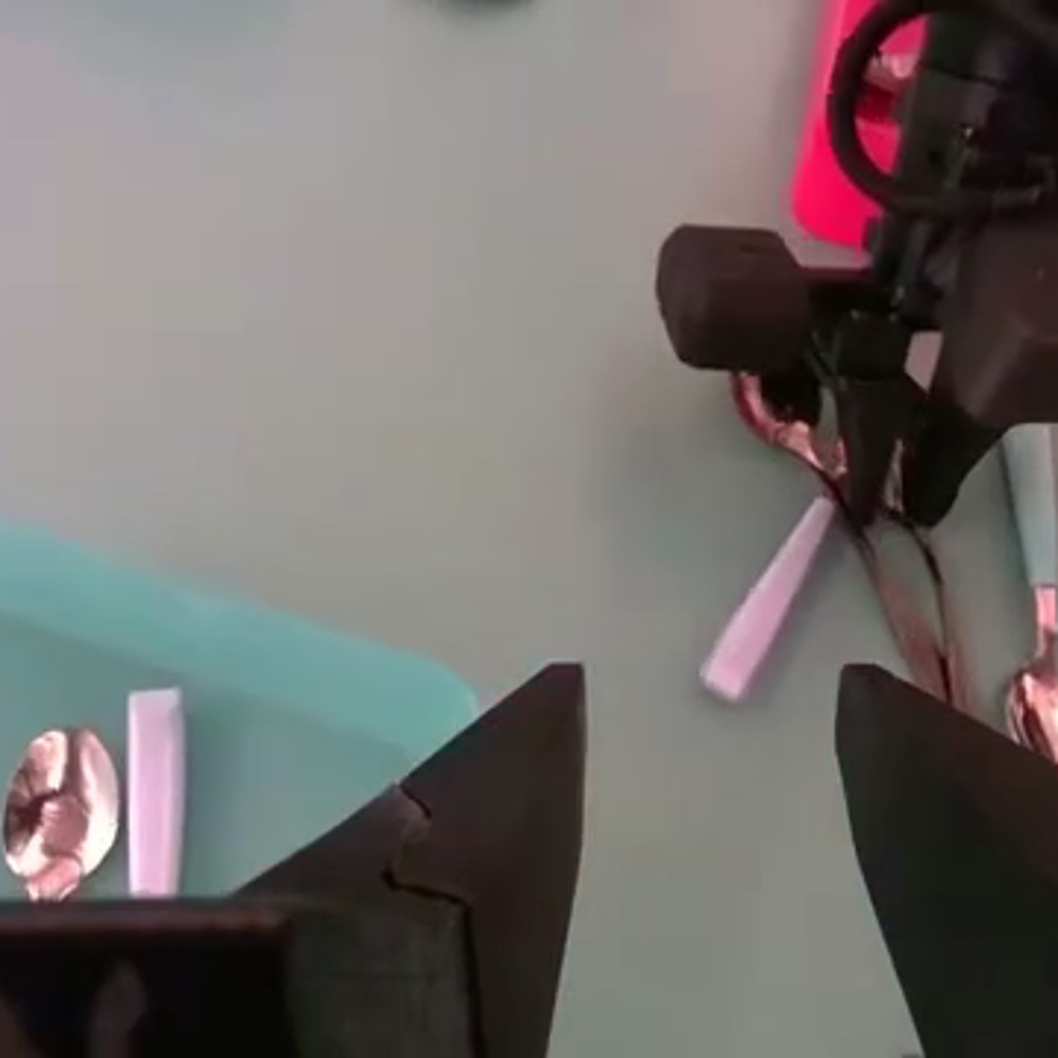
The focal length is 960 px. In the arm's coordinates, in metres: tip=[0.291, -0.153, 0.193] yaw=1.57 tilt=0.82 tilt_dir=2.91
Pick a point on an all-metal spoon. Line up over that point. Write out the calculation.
All-metal spoon: at (63, 792)
Going straight down, the gripper lands at: (505, 883)
Offset right in the picture ~ -0.124 m
Offset up in the picture ~ 0.021 m
Picture right, in the arm's axes = (cos(yaw), sin(yaw)) = (cos(1.57), sin(1.57)) = (0.001, 1.000)
Picture up, in the arm's axes = (-sin(yaw), cos(yaw)) = (-1.000, 0.001)
Move = offset right * picture right + offset up * picture up = -0.124 * (0.001, 1.000) + 0.021 * (-1.000, 0.001) = (-0.021, -0.124) m
New position = tip + move = (0.291, -0.153) + (-0.021, -0.124) = (0.270, -0.277) m
Length of the move = sqrt((-0.021)**2 + (-0.124)**2) = 0.126 m
Lined up already (within 0.02 m)? 0.126 >= 0.02, so no
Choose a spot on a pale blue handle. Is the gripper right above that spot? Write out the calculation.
Pale blue handle: at (1035, 518)
Going straight down, the gripper lands at: (505, 883)
Offset right in the picture ~ 0.193 m
Offset up in the picture ~ 0.134 m
Picture right, in the arm's axes = (cos(yaw), sin(yaw)) = (cos(1.57), sin(1.57)) = (0.001, 1.000)
Picture up, in the arm's axes = (-sin(yaw), cos(yaw)) = (-1.000, 0.001)
Move = offset right * picture right + offset up * picture up = 0.193 * (0.001, 1.000) + 0.134 * (-1.000, 0.001) = (-0.134, 0.193) m
New position = tip + move = (0.291, -0.153) + (-0.134, 0.193) = (0.157, 0.040) m
Length of the move = sqrt((-0.134)**2 + 0.193**2) = 0.235 m
Lined up (within 0.02 m)? 0.235 >= 0.02, so no
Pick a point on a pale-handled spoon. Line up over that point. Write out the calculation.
Pale-handled spoon: at (1053, 718)
Going straight down, the gripper lands at: (505, 883)
Offset right in the picture ~ 0.185 m
Offset up in the picture ~ 0.056 m
Picture right, in the arm's axes = (cos(yaw), sin(yaw)) = (cos(1.57), sin(1.57)) = (0.001, 1.000)
Picture up, in the arm's axes = (-sin(yaw), cos(yaw)) = (-1.000, 0.001)
Move = offset right * picture right + offset up * picture up = 0.185 * (0.001, 1.000) + 0.056 * (-1.000, 0.001) = (-0.056, 0.185) m
New position = tip + move = (0.291, -0.153) + (-0.056, 0.185) = (0.235, 0.032) m
Length of the move = sqrt((-0.056)**2 + 0.185**2) = 0.193 m
Lined up already (within 0.02 m)? 0.193 >= 0.02, so no
